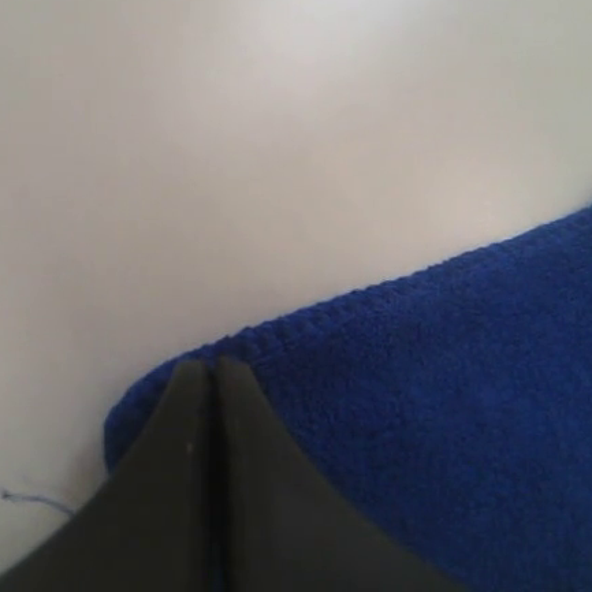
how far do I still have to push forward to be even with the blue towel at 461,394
1.6 cm.

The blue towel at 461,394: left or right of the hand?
Right.

